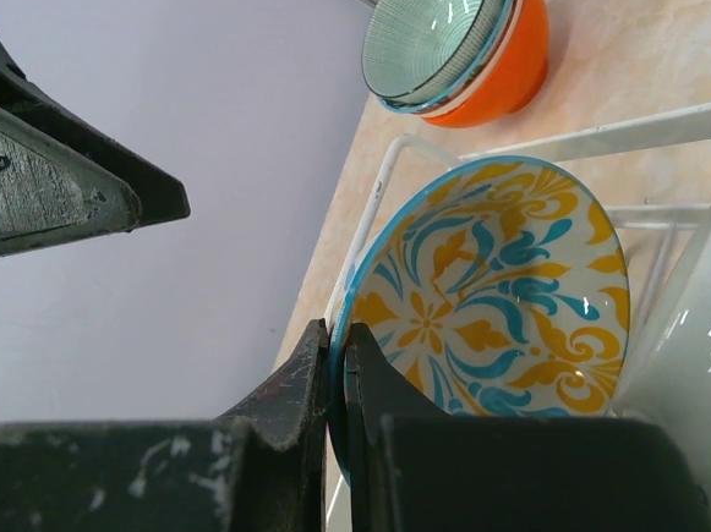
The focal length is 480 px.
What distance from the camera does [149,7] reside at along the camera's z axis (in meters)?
0.597

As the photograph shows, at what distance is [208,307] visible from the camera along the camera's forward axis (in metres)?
0.663

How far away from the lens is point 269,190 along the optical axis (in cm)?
67.8

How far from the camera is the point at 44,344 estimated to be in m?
0.592

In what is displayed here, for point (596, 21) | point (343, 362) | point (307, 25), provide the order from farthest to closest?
point (307, 25)
point (596, 21)
point (343, 362)

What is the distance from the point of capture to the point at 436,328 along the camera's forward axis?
0.604ft

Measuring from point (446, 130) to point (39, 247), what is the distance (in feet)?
1.224

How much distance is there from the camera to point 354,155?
63.0 centimetres

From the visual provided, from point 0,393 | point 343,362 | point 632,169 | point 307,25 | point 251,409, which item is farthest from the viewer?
point 307,25

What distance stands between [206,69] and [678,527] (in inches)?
27.32

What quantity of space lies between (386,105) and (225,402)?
1.677ft

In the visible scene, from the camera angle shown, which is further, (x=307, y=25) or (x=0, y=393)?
(x=307, y=25)

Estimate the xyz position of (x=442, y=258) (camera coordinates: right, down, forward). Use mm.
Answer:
(33, -3, 181)

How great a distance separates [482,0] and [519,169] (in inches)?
6.46

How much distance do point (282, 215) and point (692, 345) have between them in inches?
25.16

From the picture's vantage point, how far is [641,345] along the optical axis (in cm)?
8.7

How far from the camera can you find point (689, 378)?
0.073 metres

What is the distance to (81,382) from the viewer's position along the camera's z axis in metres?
0.612

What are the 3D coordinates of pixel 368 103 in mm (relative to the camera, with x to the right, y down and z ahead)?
(18, -217, 641)

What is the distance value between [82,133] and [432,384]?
5.98 inches

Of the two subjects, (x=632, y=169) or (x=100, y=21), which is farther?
(x=100, y=21)

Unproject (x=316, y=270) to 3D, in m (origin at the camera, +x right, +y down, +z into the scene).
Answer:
(-0.051, 0.006, 0.622)

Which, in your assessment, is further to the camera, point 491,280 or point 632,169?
point 632,169
